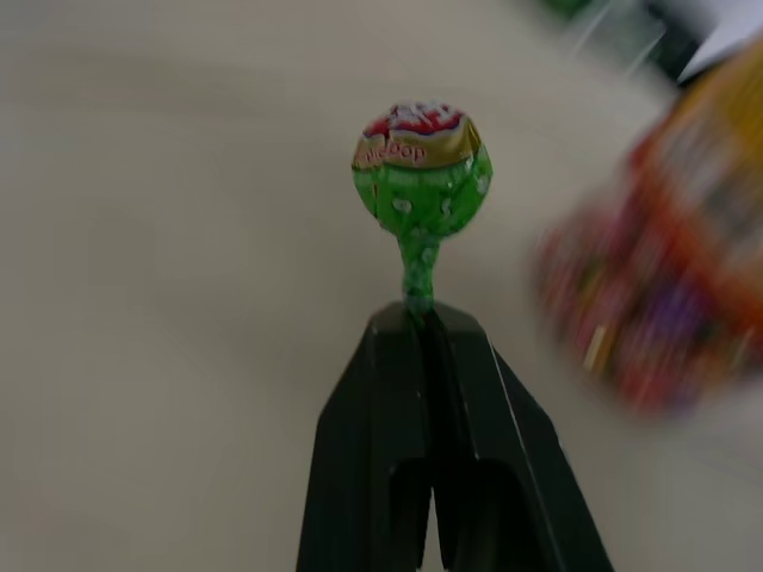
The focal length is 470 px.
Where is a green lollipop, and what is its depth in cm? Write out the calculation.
Position in the image: (419, 178)
Edge pixels: (376, 219), (492, 167)
Apparent size = √((492 − 376)² + (219 − 167)²) = 127 px
Physical size ≈ 2.8 cm
Distance from the camera = focal length × physical size ÷ apparent size = 470 × 2.8 ÷ 127 = 10.4 cm
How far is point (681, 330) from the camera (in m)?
0.216
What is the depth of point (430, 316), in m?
0.092
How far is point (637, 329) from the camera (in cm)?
22.8
